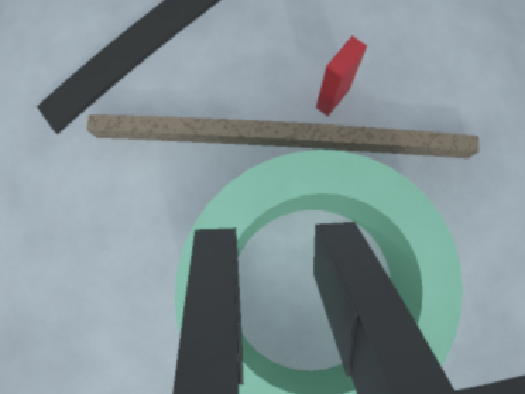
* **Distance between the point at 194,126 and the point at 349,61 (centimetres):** 7.8
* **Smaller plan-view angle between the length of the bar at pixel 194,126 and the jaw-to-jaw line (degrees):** 7
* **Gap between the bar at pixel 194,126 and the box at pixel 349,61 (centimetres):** 0.8
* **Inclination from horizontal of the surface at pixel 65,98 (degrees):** 0
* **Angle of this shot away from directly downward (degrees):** 9
